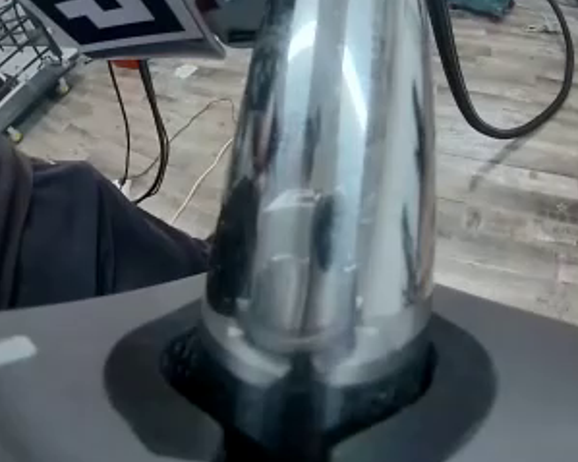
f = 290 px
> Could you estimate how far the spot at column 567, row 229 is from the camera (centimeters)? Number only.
77.1
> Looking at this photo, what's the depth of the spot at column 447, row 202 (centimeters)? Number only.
93.5
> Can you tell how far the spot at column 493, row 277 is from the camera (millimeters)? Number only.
808
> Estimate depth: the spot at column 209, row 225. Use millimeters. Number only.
1112
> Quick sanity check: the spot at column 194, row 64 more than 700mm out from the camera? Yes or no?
Yes.
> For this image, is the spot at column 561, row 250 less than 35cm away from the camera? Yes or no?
No.
